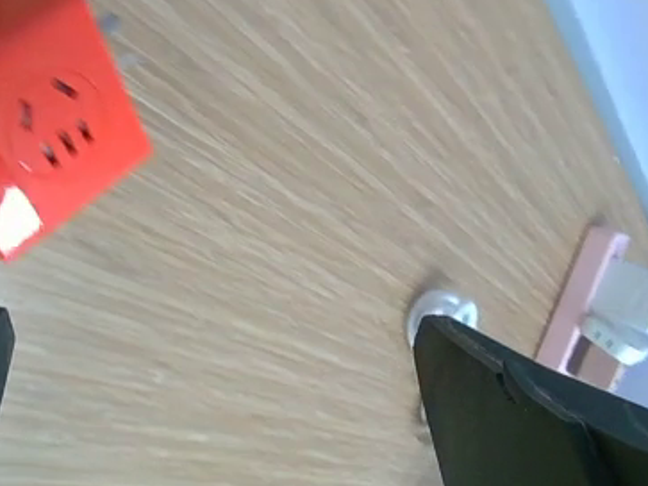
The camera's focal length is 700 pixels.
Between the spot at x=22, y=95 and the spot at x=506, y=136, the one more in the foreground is the spot at x=22, y=95.
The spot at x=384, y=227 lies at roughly 449 millimetres from the camera.
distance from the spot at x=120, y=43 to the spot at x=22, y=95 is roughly 90 millimetres
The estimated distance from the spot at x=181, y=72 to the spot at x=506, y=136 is 302 millimetres.
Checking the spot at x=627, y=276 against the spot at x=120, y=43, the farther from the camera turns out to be the spot at x=627, y=276.
